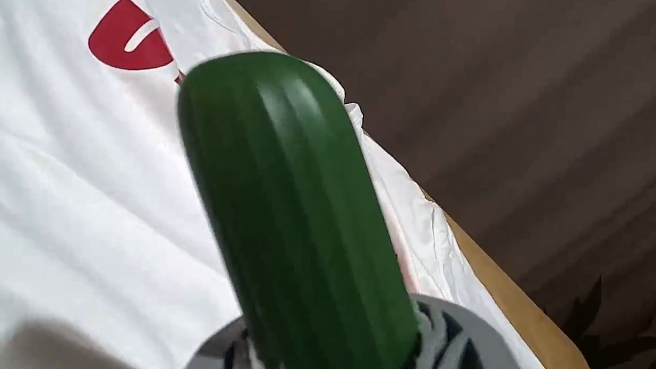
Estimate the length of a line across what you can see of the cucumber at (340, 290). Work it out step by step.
Real size ≈ 2.9 cm
Edge pixels: (246, 322), (399, 270)
Apparent size = √((399 − 246)² + (322 − 270)²) = 162 px
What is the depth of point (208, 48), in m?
0.34
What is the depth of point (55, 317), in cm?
12.4
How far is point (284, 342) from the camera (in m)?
0.09
